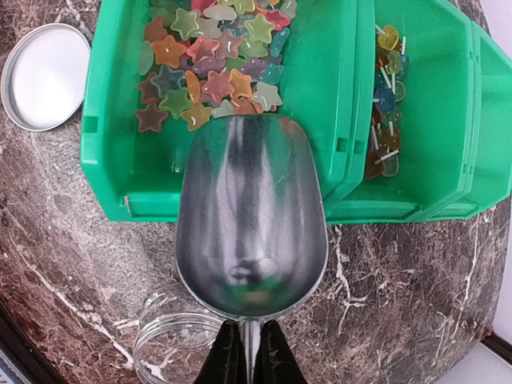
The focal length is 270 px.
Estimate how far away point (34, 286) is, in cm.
18.8
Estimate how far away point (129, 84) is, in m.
0.130
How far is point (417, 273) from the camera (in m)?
0.286
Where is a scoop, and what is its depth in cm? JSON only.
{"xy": [251, 235], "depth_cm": 9.8}
